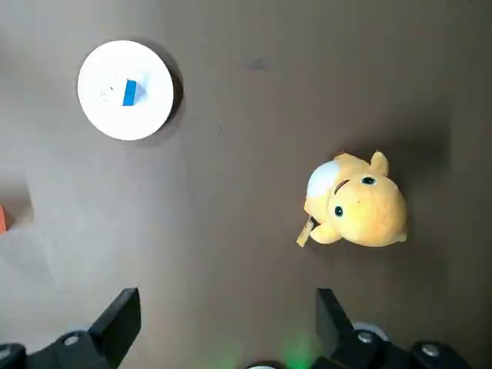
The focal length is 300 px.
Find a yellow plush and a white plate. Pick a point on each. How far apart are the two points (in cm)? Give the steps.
Yellow plush: at (357, 203), depth ≈ 40.8 cm
White plate: at (108, 115), depth ≈ 58.6 cm
Difference in the image plane ≈ 45.7 cm
Depth difference = 58.6 - 40.8 = 17.8 cm
Total distance = √(difference in the image plane² + depth difference²) = √(45.7² + 17.8²) = 49.0 cm
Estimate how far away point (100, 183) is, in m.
0.623
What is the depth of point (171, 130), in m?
0.602
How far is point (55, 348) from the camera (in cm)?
9.4
